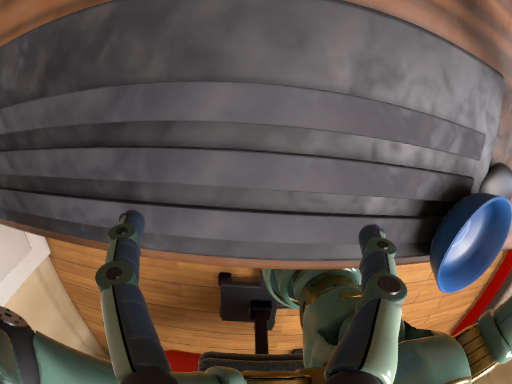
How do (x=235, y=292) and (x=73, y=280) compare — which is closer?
(x=235, y=292)

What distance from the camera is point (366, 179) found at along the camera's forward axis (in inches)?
7.09

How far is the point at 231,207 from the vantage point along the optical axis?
0.646ft

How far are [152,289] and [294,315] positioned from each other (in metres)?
0.890

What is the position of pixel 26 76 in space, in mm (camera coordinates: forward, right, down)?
(139, -233, -117)

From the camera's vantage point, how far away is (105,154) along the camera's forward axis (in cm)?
16.9

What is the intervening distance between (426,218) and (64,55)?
1.250 feet

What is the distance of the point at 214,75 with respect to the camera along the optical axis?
0.155 meters

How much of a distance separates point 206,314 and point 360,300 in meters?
1.512

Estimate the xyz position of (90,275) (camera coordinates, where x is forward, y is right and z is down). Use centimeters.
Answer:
(123.2, -109.0, 55.0)

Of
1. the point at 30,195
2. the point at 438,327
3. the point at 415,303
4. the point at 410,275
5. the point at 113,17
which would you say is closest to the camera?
the point at 113,17

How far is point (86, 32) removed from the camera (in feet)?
0.433

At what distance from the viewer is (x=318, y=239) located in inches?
7.98

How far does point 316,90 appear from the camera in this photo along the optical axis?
153mm

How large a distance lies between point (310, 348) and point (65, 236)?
0.389 meters

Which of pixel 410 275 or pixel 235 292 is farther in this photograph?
pixel 410 275

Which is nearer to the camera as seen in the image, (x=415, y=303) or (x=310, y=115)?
(x=310, y=115)

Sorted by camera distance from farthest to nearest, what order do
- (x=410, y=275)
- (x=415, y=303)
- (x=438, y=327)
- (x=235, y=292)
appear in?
(x=438, y=327)
(x=415, y=303)
(x=410, y=275)
(x=235, y=292)

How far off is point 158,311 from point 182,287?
0.349 meters

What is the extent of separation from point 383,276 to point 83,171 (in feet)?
0.749

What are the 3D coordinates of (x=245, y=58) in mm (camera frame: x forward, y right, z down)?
(151, -7, -95)

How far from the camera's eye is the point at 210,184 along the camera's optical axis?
181 millimetres

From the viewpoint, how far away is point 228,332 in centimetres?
142.0
